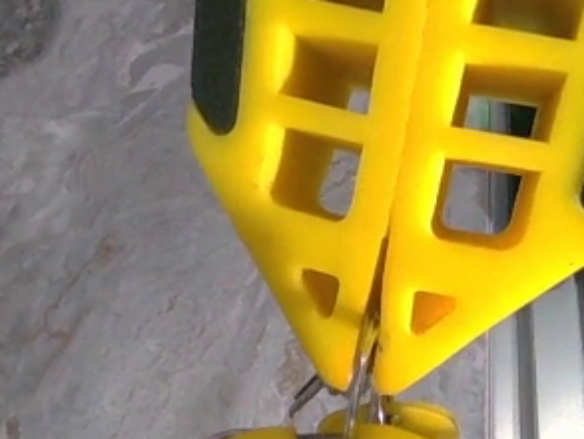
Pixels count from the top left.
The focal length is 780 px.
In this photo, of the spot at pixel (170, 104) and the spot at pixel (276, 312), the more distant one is the spot at pixel (170, 104).
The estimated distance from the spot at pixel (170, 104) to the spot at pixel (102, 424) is 20.1 cm.
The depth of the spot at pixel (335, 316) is 9.4 cm.
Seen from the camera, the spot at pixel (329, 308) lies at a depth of 9.6 cm.
